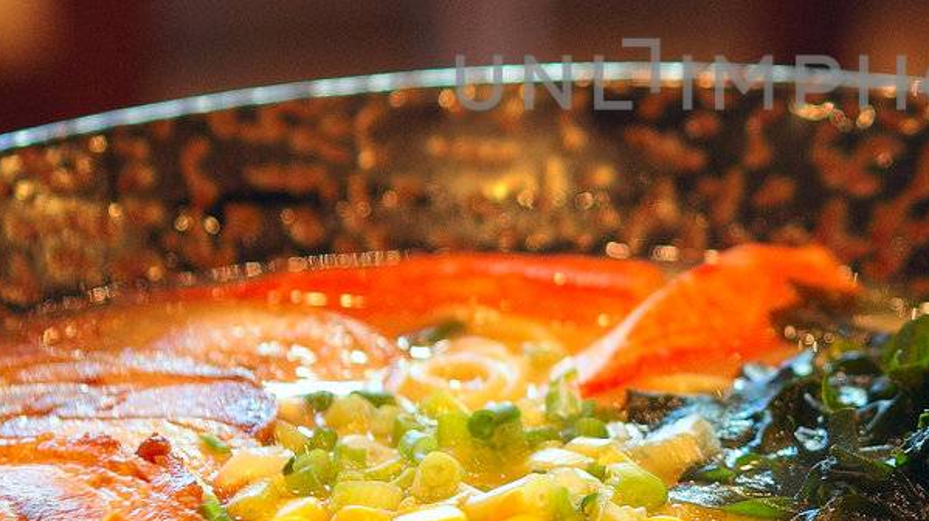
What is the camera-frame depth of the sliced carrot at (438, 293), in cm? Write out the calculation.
Edges: (211, 296), (663, 285)
Real size across the view ≈ 7.8 cm
Size in the image = sqrt((663 - 211)^2 + (296 - 285)^2) = 452 px
Focal length ≈ 5500 px
Depth = focal length * real size / size in the image = 5500 * 7.8 / 452 = 94.9 cm
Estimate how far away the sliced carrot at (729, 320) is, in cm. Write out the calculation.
Edges: (581, 396), (834, 255)
Real size across the view ≈ 4.8 cm
Size in the image = sqrt((834 - 581)^2 + (396 - 255)^2) = 290 px
Depth = focal length * real size / size in the image = 5500 * 4.8 / 290 = 91.0 cm
